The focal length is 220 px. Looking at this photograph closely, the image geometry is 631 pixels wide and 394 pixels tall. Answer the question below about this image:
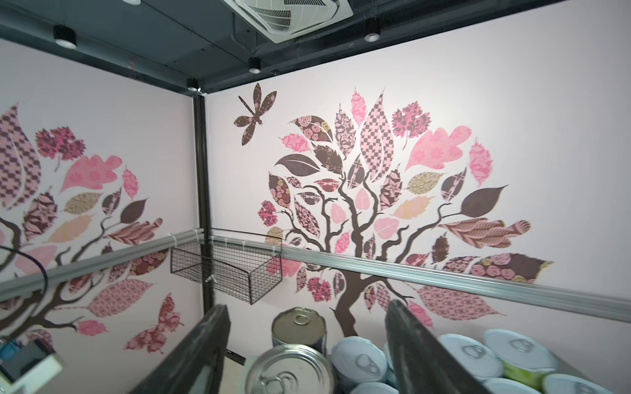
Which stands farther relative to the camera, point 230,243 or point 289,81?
point 230,243

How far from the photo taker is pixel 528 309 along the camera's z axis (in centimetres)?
47.1

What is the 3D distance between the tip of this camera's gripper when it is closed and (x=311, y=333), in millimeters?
230

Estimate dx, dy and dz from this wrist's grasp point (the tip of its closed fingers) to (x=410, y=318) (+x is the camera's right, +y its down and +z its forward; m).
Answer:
(0.038, -0.006, -0.015)

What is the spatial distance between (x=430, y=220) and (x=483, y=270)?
0.478 ft

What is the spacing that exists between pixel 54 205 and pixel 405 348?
2.610 ft

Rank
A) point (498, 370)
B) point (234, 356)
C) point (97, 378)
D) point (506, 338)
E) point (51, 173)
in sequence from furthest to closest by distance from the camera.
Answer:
point (234, 356), point (97, 378), point (51, 173), point (506, 338), point (498, 370)

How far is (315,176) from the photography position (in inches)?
26.47

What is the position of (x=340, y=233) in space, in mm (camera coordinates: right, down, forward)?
(100, 130, 652)

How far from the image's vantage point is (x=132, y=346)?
687 millimetres

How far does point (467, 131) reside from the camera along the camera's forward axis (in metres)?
0.489

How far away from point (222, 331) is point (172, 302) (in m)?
0.907

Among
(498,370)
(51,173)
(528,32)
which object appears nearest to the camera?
(498,370)

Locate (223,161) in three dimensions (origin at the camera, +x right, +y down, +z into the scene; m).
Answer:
(-0.314, -0.088, 0.839)

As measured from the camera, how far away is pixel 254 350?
0.828 m

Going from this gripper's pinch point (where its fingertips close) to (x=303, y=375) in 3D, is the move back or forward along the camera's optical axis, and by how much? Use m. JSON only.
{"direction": "forward", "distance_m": 0.129}

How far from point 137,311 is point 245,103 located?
719mm

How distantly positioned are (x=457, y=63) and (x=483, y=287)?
459mm

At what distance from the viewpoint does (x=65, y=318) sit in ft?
1.836

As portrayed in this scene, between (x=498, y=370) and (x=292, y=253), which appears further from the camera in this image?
(x=292, y=253)

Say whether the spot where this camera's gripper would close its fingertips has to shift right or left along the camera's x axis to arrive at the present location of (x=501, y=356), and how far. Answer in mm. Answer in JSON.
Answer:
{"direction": "right", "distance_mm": 266}

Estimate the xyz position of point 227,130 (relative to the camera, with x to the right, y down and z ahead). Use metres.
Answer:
(-0.293, -0.194, 0.818)

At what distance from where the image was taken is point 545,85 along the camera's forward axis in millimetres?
426

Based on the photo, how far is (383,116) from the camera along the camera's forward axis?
22.26 inches

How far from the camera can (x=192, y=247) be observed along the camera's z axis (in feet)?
2.783

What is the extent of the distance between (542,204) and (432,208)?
0.634 feet

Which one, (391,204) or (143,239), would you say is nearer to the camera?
(391,204)
